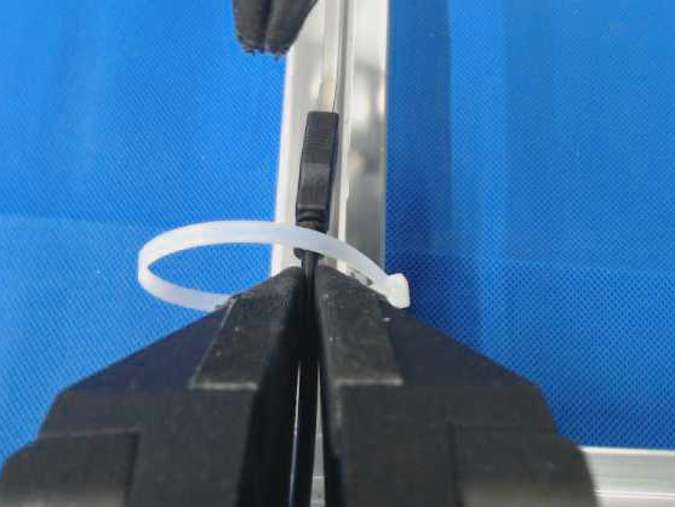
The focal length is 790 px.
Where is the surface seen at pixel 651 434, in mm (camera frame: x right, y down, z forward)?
(84, 49, 214)

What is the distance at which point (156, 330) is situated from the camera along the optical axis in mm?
222

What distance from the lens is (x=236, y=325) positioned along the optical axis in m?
0.111

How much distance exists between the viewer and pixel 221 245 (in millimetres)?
232

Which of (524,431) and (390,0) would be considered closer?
(524,431)

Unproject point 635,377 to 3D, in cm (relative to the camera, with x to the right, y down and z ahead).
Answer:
(8.2, 3.4, 22.0)

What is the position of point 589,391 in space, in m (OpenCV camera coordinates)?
(0.069, 0.038, 0.218)

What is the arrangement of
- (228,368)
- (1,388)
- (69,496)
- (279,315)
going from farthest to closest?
1. (1,388)
2. (279,315)
3. (228,368)
4. (69,496)

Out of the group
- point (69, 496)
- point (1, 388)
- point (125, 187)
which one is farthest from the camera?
point (125, 187)

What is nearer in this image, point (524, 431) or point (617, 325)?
point (524, 431)

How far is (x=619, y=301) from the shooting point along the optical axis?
0.751 feet

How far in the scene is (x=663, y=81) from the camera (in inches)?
10.21

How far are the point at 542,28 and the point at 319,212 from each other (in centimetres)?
13.8

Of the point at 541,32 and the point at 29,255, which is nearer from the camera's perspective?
the point at 29,255

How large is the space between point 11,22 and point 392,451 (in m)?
0.243

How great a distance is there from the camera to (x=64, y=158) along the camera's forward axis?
0.244 m

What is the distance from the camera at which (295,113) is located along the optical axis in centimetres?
22.0

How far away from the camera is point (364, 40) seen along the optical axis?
232 mm

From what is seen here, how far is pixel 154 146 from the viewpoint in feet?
0.807

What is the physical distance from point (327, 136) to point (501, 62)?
110mm

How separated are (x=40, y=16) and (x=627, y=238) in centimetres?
20.4

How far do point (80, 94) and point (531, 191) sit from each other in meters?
0.146

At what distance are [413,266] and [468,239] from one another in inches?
0.74
